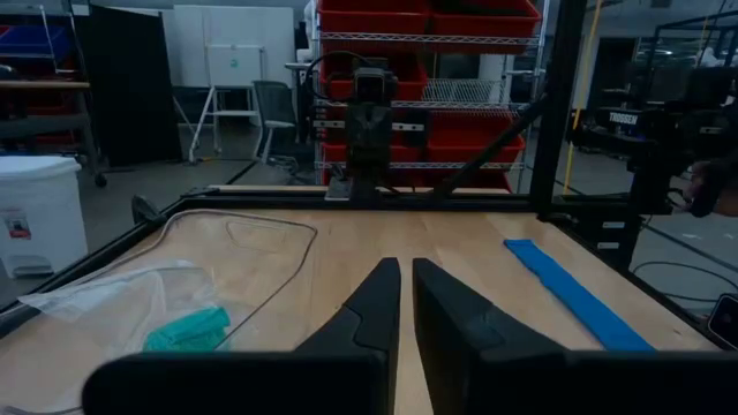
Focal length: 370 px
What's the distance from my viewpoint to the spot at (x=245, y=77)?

474 cm

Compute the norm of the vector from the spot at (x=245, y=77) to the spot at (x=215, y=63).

39 cm

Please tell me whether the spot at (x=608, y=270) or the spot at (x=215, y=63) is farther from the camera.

The spot at (x=215, y=63)

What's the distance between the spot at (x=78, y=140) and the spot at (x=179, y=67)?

164 cm

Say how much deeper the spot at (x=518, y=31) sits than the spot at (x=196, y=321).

186 cm

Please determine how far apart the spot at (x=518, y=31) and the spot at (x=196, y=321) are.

240 cm

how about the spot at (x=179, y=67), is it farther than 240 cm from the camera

Yes

